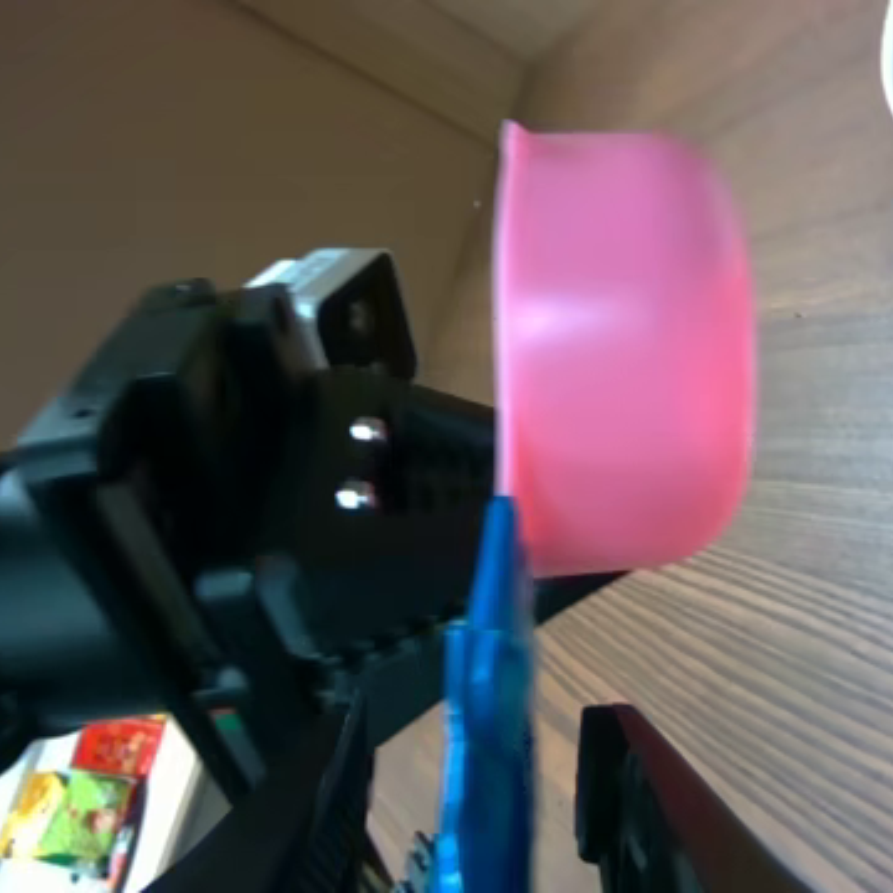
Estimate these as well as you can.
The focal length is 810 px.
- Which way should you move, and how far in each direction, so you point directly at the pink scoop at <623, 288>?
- 18 mm right, then 46 mm up.
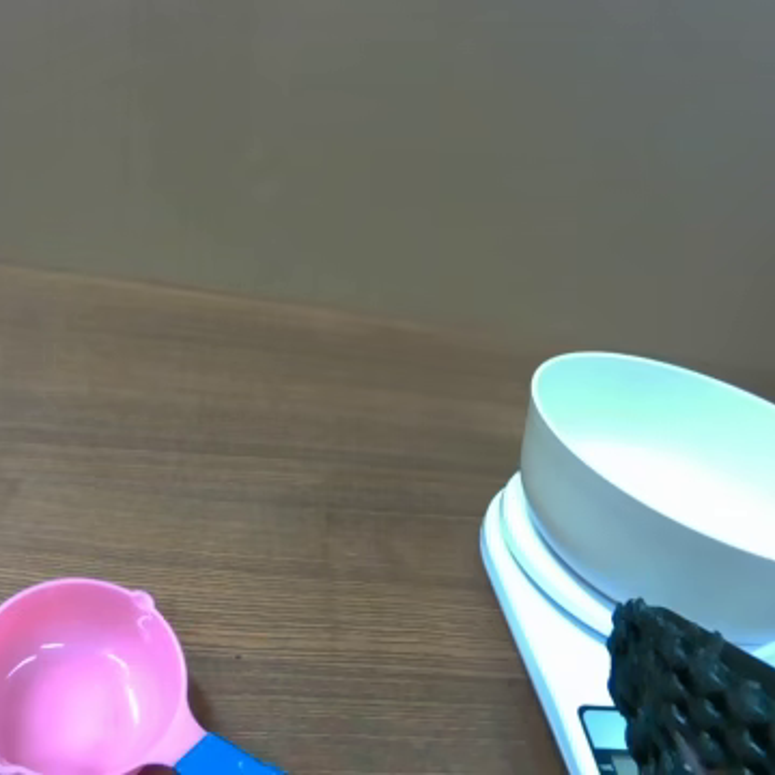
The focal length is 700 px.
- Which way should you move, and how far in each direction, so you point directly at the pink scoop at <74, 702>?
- 84 mm left, then 144 mm down.
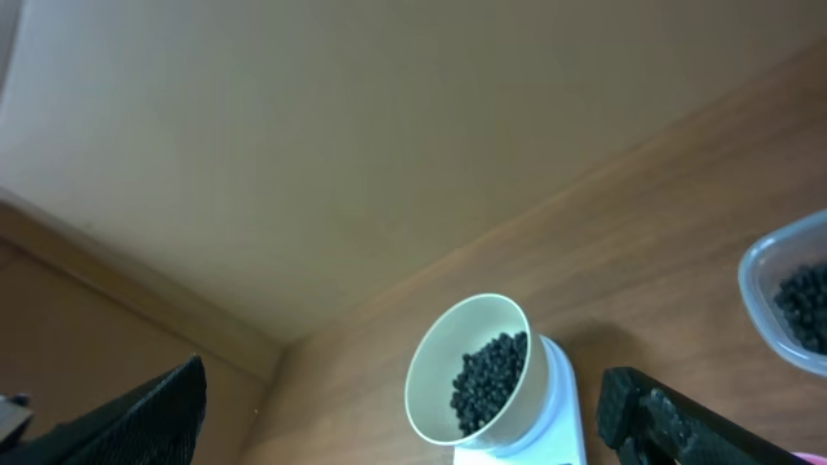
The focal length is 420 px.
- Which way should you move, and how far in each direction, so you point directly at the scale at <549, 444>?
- 133 mm right, then 279 mm down.
